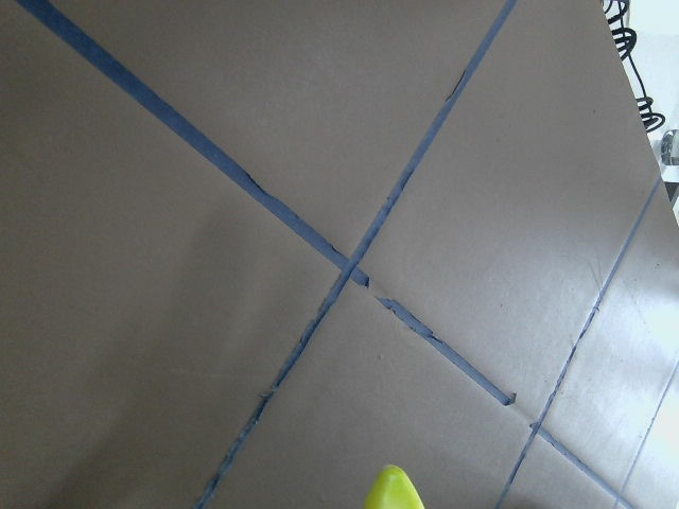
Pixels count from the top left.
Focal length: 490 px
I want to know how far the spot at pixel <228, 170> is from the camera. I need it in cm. Roughly 30.0 cm.
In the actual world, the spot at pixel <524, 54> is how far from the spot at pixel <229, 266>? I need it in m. I'd say 0.339 m.
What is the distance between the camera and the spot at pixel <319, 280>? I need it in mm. Looks like 358 mm.
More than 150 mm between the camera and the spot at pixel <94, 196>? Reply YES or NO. YES
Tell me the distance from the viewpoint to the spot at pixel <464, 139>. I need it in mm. Around 425 mm.
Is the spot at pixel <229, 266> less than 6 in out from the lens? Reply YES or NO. NO
